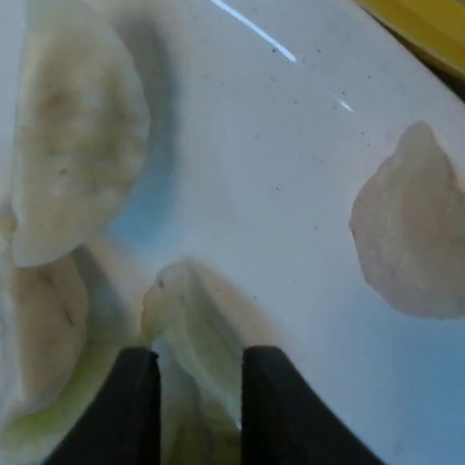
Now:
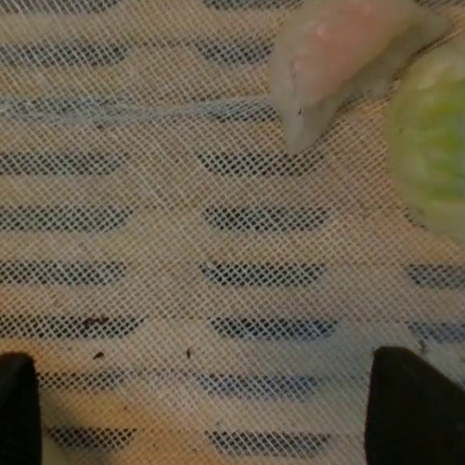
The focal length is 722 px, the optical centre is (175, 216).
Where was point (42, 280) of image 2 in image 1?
out of view
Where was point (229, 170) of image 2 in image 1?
out of view
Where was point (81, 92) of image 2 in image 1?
out of view
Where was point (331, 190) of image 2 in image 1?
out of view
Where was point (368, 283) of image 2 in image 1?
out of view
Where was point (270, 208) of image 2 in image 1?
out of view
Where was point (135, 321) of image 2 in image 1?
out of view
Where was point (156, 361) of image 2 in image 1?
out of view
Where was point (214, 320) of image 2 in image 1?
out of view
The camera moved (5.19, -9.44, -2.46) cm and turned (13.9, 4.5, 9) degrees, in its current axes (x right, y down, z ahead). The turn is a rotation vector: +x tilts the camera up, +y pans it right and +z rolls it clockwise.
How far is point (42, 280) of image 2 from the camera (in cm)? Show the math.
Match in image 1: out of view, so can't triangulate
Depth by eye ≈ 18.2 cm
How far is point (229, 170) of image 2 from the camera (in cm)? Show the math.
Match in image 1: out of view, so can't triangulate
Depth by eye ≈ 18.0 cm
